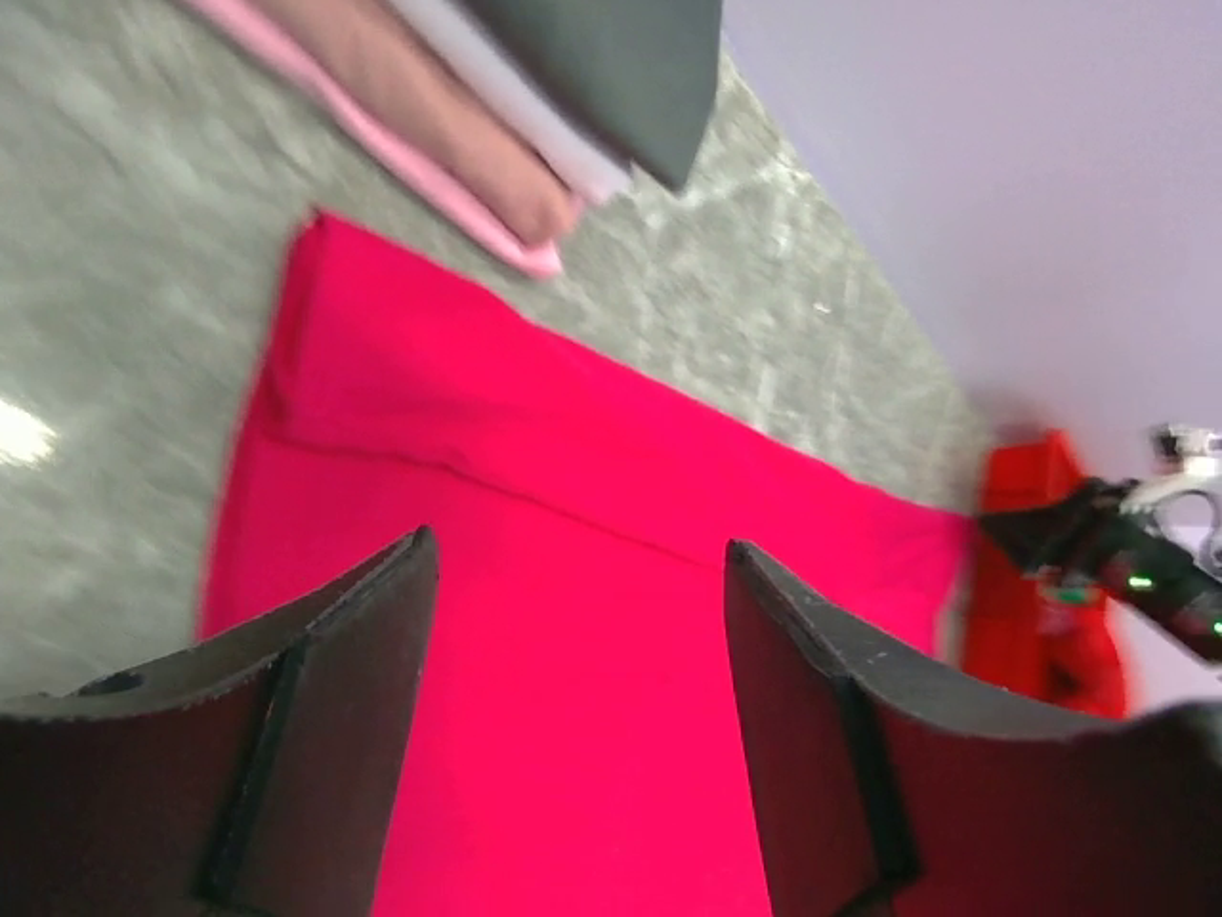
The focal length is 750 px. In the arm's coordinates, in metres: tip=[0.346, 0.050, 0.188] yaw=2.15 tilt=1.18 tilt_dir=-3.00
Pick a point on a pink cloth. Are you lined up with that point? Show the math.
Pink cloth: at (358, 123)
Where the gripper would land if lowered vertically: (249, 543)
Error right in the image ≈ 0.023 m
Error up in the image ≈ 0.164 m
Image right, in the arm's axes = (cos(yaw), sin(yaw)) = (cos(2.15), sin(2.15)) = (-0.547, 0.837)
Image up, in the arm's axes = (-sin(yaw), cos(yaw)) = (-0.837, -0.547)
Move = error right * image right + error up * image up = 0.023 * (-0.547, 0.837) + 0.164 * (-0.837, -0.547) = (-0.150, -0.070) m
New position = tip + move = (0.346, 0.050) + (-0.150, -0.070) = (0.196, -0.020) m
Distance to move = sqrt((-0.150)^2 + (-0.070)^2) = 0.166 m
Lined up (within 0.02 m)? 0.166 >= 0.02, so no
